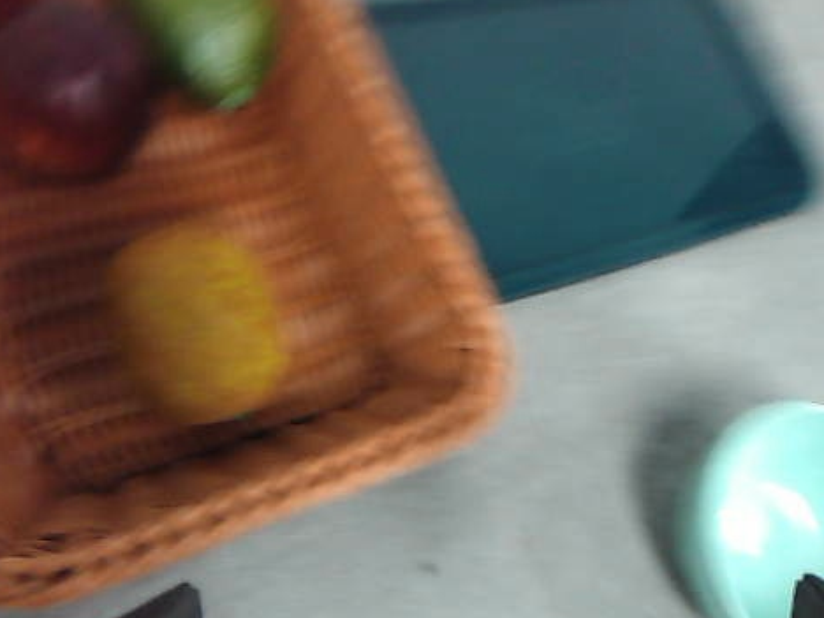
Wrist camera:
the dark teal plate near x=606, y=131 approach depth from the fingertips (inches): 13.4
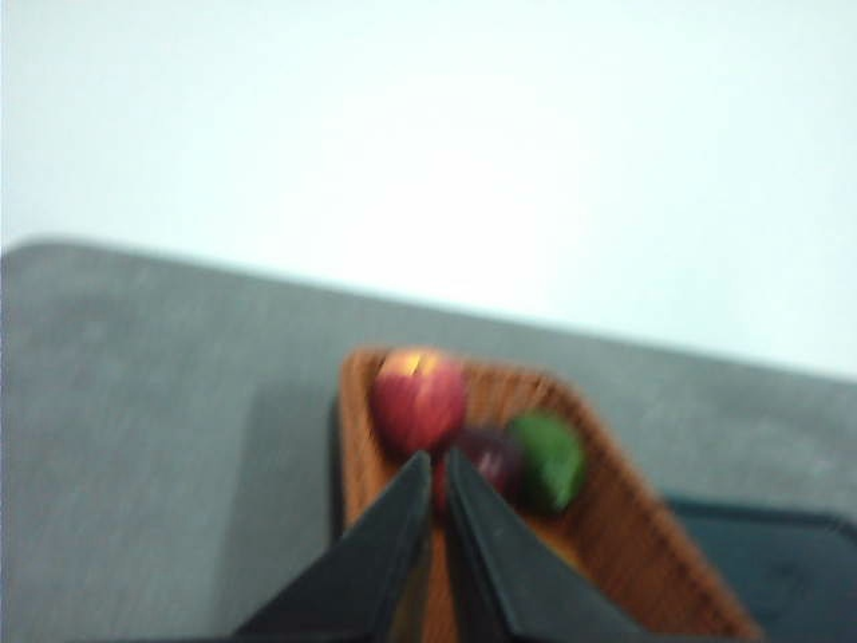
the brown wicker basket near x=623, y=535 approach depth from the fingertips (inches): 8.0
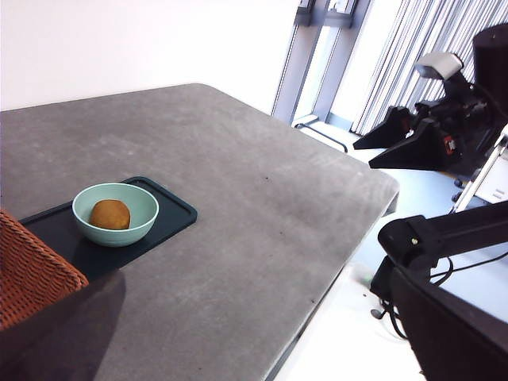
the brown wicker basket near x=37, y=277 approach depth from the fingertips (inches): 10.7
